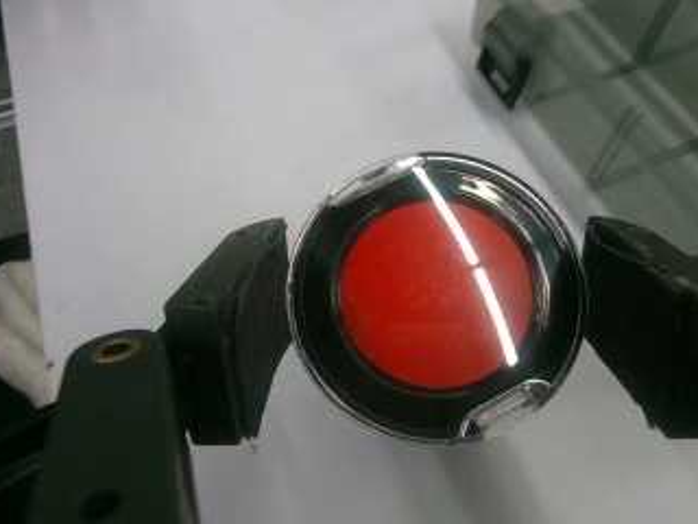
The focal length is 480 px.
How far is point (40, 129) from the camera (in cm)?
19.1
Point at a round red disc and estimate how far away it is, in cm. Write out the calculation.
Location: (435, 278)
Edge pixels: (341, 294), (533, 294)
Span in pixels = 533 - 341 = 192 px
Physical span ≈ 3.6 cm
Depth = focal length * physical span / span in pixels = 480 * 3.6 / 192 = 9.0 cm
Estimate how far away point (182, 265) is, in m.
0.164
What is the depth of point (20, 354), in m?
0.210
